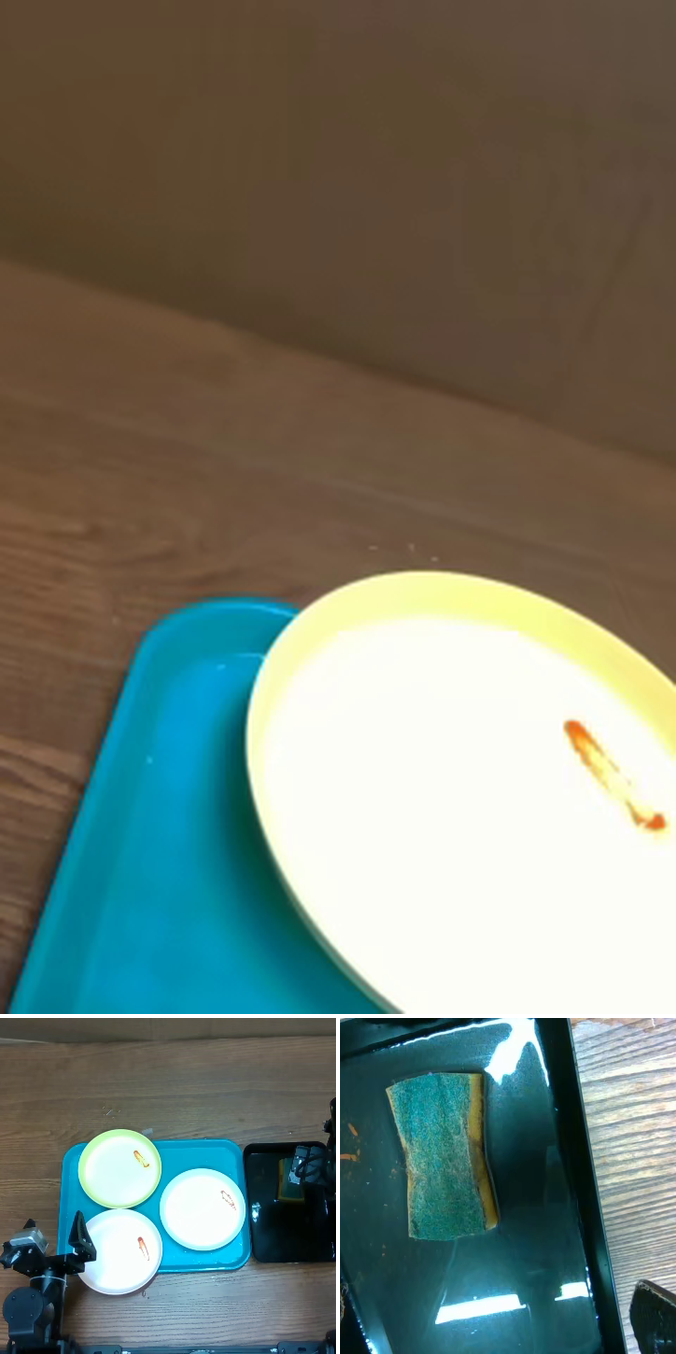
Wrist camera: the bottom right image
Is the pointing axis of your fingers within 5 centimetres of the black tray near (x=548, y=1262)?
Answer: No.
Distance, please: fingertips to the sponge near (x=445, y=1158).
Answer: About 9.5 centimetres straight-line.
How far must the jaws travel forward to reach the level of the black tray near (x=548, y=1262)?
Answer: The black tray near (x=548, y=1262) is 9.8 centimetres ahead.
